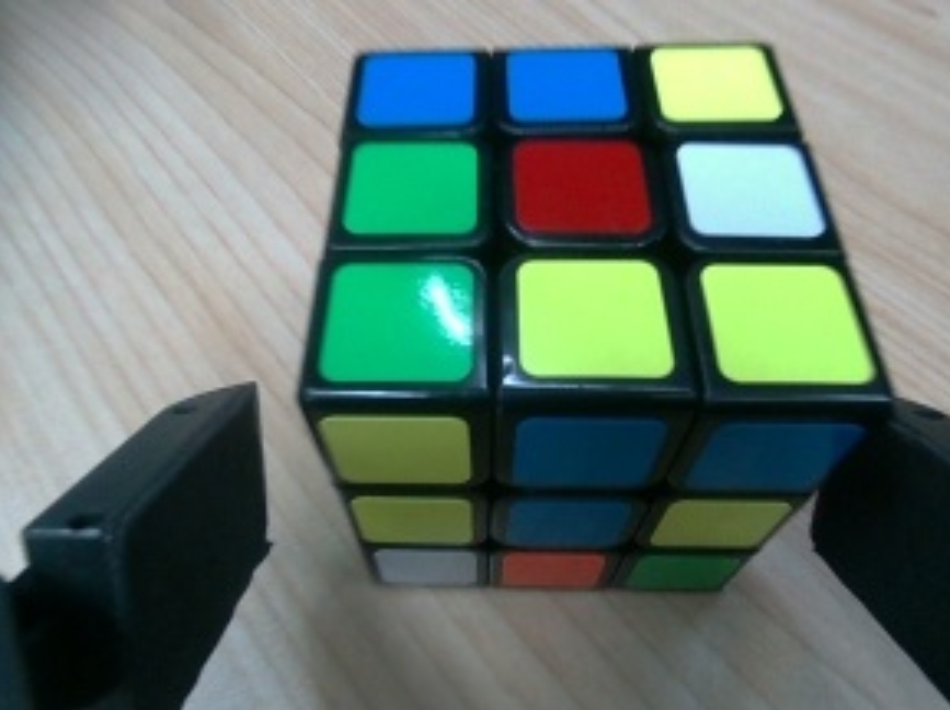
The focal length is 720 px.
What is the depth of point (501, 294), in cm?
6.5
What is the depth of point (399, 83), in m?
0.081
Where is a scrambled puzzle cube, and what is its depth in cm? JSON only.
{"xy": [593, 379], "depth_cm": 6.0}
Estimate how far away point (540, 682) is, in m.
0.105
